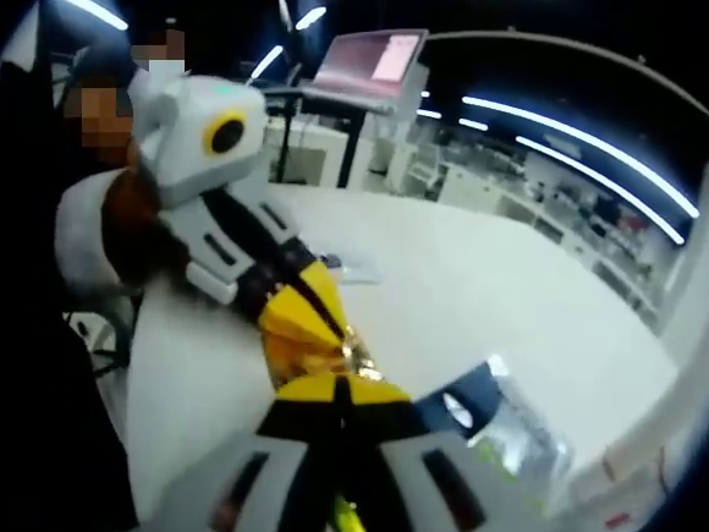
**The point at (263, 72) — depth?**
about 140.3 inches

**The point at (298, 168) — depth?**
about 68.7 inches

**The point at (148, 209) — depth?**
about 4.5 inches

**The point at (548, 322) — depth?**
about 10.1 inches

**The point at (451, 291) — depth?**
about 10.1 inches

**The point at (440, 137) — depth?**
about 174.7 inches

